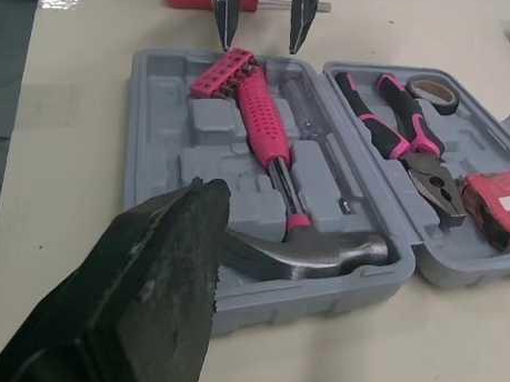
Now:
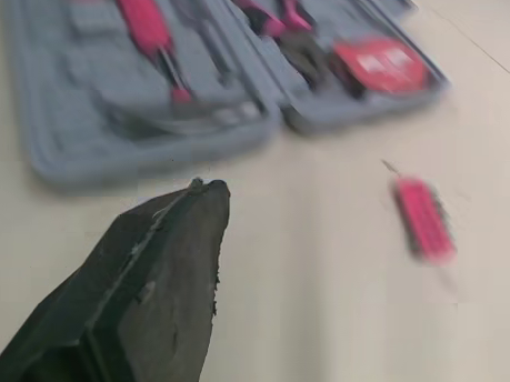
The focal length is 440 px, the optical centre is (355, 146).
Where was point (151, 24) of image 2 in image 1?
[274, 133]
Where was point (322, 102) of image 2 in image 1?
[458, 245]
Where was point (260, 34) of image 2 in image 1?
[386, 156]
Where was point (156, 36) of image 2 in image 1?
[275, 145]
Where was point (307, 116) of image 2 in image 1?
[443, 261]
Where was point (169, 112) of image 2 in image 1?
[286, 242]
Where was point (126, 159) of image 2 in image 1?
[228, 299]
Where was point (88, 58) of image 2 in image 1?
[203, 163]
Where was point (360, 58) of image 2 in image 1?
[498, 194]
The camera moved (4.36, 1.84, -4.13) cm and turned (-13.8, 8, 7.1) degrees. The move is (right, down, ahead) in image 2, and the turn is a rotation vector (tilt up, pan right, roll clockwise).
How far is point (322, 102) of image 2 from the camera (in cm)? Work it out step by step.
Match in image 1: (458, 245)
Lens distortion: small
With the camera's turn undone = (458, 245) rotated by (13.8, -8, -7.1) degrees = (398, 127)
Parallax in x = 398 - 322 = 76 px
Pixels from centre = 398 - 355 = 43 px
Depth = (focal length * move right - pixels from centre * move ahead) / parallax = (440 * 4.36 - 43 * (-4.13)) / 76 = (1918.4 - (-177.59)) / 76 = 2095.99 / 76 = 27.6 cm
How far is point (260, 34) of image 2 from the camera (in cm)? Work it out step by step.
Match in image 1: (386, 156)
Lens distortion: small
With the camera's turn undone = (386, 156) rotated by (13.8, -8, -7.1) degrees = (319, 48)
Parallax in x = 319 - 260 = 59 px
Pixels from centre = 319 - 355 = -36 px
Depth = (focal length * move right - pixels from centre * move ahead) / parallax = (440 * 4.36 - (-36) * (-4.13)) / 59 = (1918.4 - 148.68) / 59 = 1769.72 / 59 = 30.0 cm
